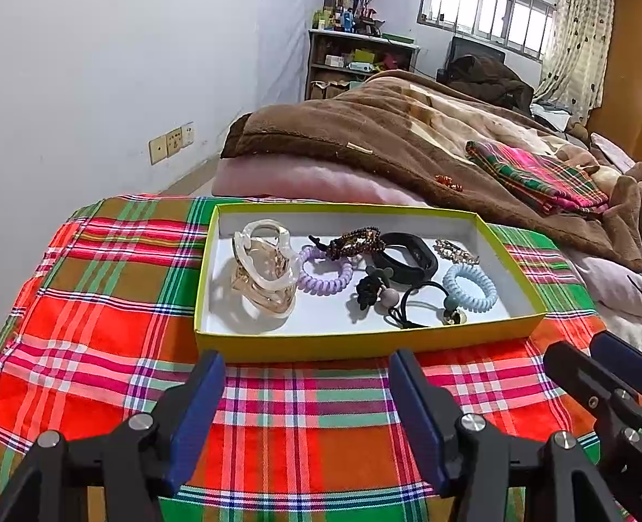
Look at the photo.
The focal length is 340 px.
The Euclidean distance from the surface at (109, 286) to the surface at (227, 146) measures 34.5 cm.
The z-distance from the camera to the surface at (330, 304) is 26.0 cm.
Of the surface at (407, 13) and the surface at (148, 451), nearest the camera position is the surface at (148, 451).
